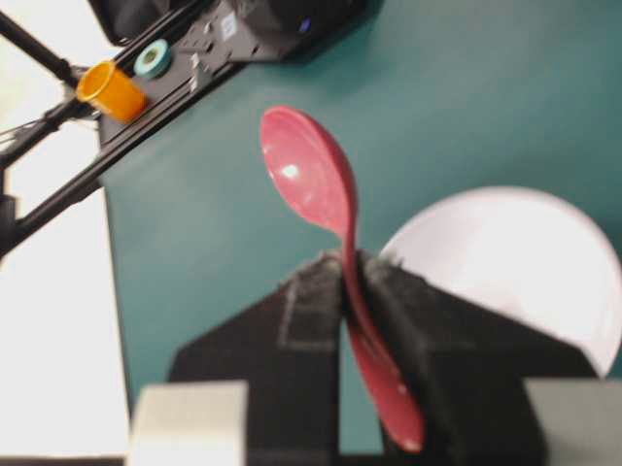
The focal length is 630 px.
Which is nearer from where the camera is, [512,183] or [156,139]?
[512,183]

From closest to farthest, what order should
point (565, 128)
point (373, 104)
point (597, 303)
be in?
point (597, 303), point (565, 128), point (373, 104)

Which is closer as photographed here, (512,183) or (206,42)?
(512,183)

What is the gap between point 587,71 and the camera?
46.6cm

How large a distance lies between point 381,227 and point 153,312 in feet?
0.799

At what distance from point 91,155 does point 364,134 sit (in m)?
0.408

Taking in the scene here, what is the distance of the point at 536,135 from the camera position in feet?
1.523

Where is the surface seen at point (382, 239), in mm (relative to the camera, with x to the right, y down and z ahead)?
(59, -2, 497)

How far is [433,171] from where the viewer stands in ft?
1.640

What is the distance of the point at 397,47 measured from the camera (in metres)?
0.587

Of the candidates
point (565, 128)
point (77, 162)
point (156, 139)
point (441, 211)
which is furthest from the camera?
point (77, 162)

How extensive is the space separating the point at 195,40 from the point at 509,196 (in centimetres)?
51.7

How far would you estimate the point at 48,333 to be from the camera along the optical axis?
0.680 metres

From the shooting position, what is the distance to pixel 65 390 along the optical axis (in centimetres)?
62.4

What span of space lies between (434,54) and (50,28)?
1.940m

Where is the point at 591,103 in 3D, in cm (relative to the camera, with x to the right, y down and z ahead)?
(20.4, -10.0, 45.2)

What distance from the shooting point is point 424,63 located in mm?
559

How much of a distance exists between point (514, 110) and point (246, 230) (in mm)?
255

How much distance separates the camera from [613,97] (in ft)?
1.462

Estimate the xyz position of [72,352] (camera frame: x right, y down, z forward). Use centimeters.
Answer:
(-24.0, 11.3, 64.4)

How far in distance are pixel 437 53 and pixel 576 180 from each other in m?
0.187

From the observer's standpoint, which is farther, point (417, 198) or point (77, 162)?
point (77, 162)

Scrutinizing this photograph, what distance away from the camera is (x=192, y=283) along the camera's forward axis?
0.592 m
